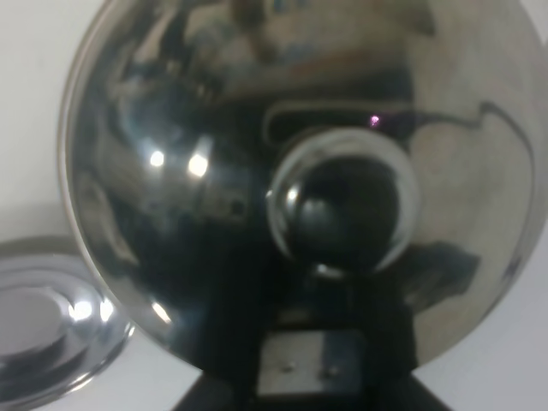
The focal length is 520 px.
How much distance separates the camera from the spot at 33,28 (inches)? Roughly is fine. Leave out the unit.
7

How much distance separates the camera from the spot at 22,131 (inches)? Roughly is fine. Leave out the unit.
7

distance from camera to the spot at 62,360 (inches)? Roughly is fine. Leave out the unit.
9

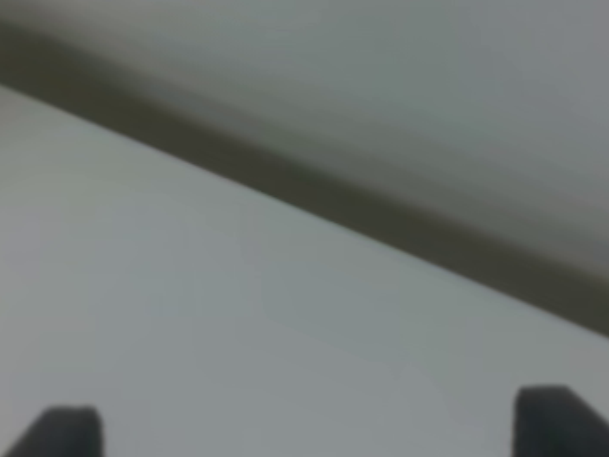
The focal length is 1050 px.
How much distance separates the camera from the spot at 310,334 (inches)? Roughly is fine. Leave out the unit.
15

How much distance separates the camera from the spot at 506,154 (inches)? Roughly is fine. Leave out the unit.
16

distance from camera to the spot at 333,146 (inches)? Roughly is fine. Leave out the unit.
18

